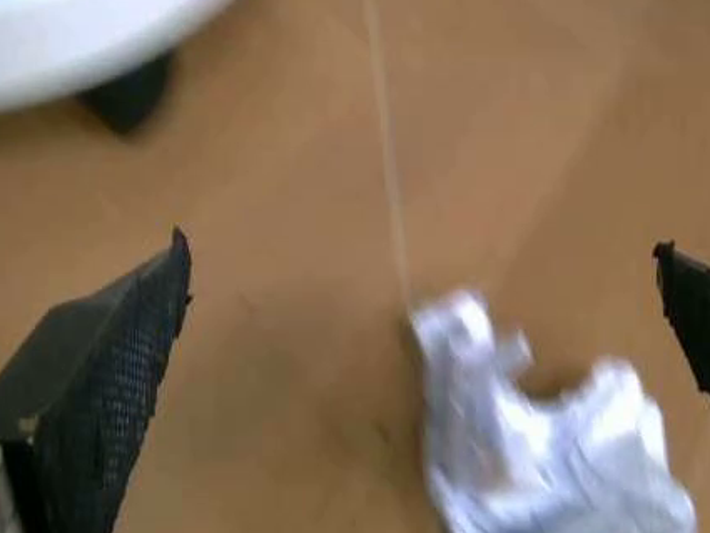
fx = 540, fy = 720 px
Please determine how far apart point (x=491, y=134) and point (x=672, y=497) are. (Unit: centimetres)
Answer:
21.3 cm.
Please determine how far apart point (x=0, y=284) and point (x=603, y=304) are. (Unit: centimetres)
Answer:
36.6 cm.
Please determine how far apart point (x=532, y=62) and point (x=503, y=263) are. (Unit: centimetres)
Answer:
15.2 cm.
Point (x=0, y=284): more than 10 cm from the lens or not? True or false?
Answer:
True.
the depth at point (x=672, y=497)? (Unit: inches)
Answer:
10.4 in.
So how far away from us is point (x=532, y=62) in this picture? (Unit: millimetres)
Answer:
428 mm.
